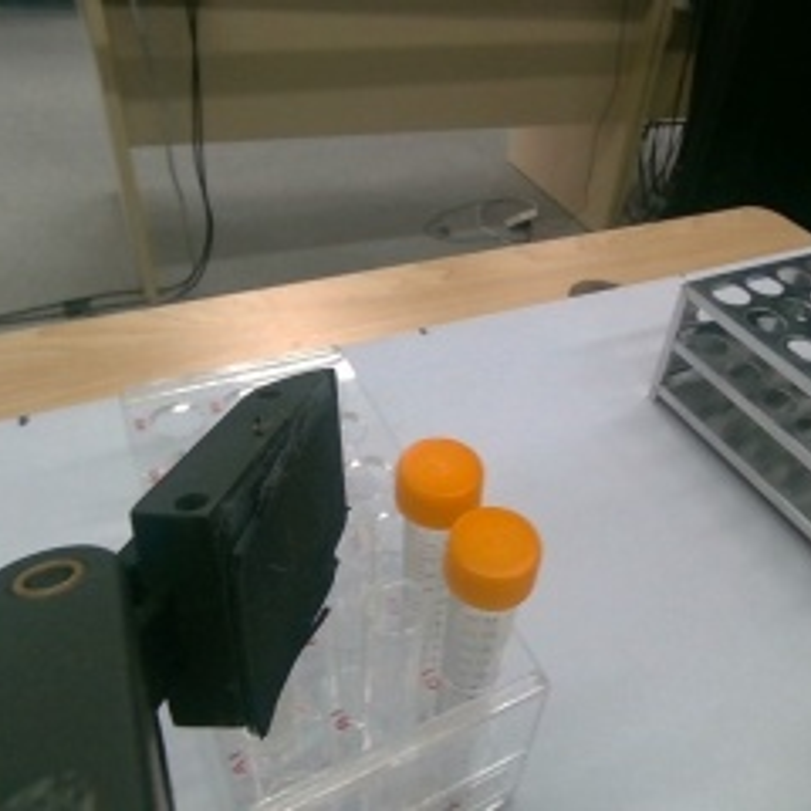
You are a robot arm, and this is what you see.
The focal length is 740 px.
(1) After spinning the image half a turn, is the perforated metal rack seen at (x=782, y=326) on the left-hand side?
Solution: Yes.
(2) To put the perforated metal rack seen at (x=782, y=326) at the image centre by sliding the object itself, should it move left or right?
Solution: Left.
